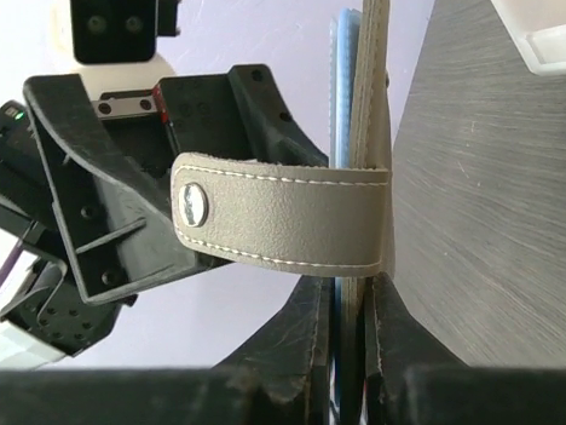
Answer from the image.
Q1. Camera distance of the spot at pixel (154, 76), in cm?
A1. 29.2 cm

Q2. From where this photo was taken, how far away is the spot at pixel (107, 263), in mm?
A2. 229 mm

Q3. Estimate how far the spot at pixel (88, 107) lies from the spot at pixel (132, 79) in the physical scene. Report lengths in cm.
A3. 5.4 cm

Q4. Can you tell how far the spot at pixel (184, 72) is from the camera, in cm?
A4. 74.0 cm

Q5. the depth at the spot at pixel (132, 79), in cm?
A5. 28.5 cm

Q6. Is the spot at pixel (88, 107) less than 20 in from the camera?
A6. yes

